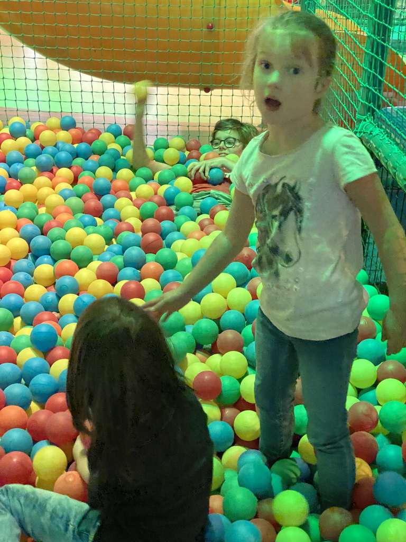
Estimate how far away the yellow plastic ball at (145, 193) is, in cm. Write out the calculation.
Endpoints: (135, 192), (154, 192)
Physical size ≈ 8.1 cm
Apparent size = 154 − 135 = 19 px
Focal length ≈ 580 px
Depth = focal length × physical size / apparent size = 580 × 8.1 / 19 = 247.3 cm
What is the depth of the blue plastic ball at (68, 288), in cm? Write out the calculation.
Endpoints: (54, 286), (79, 286)
Physical size ≈ 7.9 cm
Apparent size = 79 − 54 = 25 px
Depth = focal length × physical size / apparent size = 580 × 7.9 / 25 = 183.3 cm
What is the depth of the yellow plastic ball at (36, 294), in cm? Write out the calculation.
Endpoints: (24, 291), (47, 291)
Physical size ≈ 7.3 cm
Apparent size = 47 − 24 = 23 px
Depth = focal length × physical size / apparent size = 580 × 7.3 / 23 = 184.1 cm
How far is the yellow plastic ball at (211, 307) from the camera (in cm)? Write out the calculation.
Endpoints: (200, 306), (227, 306)
Physical size ≈ 8.2 cm
Apparent size = 227 − 200 = 27 px
Depth = focal length × physical size / apparent size = 580 × 8.2 / 27 = 176.1 cm
